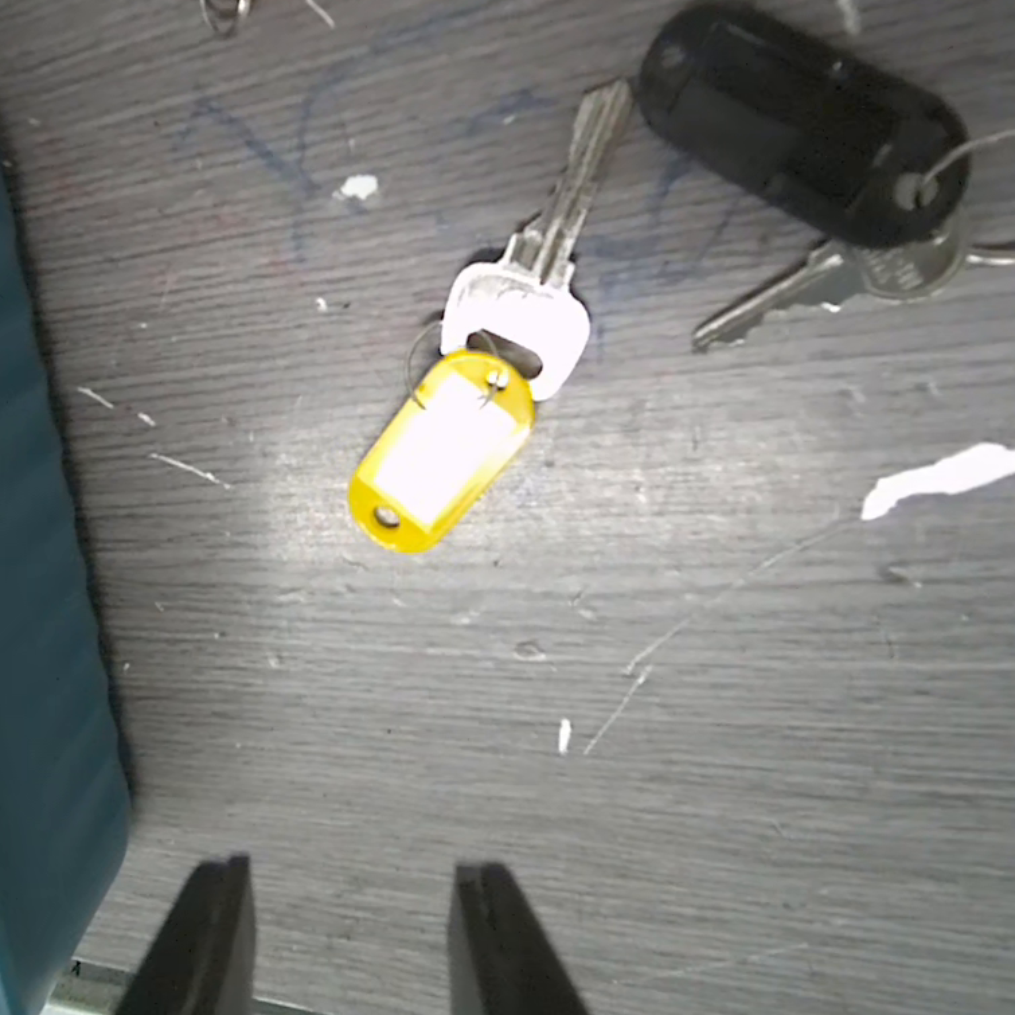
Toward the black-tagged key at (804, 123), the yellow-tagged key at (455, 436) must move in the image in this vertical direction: up.
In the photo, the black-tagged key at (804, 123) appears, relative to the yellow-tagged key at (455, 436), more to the right.
